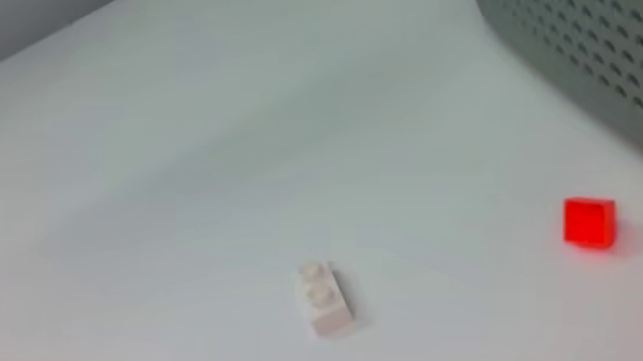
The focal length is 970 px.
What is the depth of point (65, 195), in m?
0.53
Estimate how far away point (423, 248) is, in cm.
39.0
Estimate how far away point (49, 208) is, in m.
0.53
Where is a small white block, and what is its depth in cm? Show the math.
Pixel: (323, 307)
Opposite edges: (300, 307), (339, 289)
Size in the image = √((339 − 300)² + (307 − 289)²) = 43 px
Real size ≈ 1.8 cm
Distance = focal length × real size / size in the image = 970 × 1.8 / 43 = 40.6 cm
